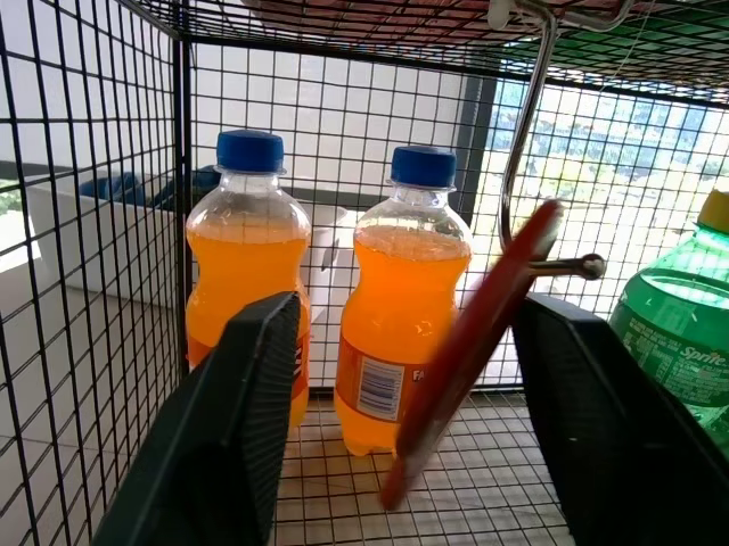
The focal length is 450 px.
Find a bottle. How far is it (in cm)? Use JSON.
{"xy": [411, 239], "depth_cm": 21.0}
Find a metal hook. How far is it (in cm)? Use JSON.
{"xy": [596, 270], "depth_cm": 7.2}
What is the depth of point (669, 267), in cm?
21.3
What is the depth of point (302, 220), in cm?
22.4
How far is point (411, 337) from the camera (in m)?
0.212
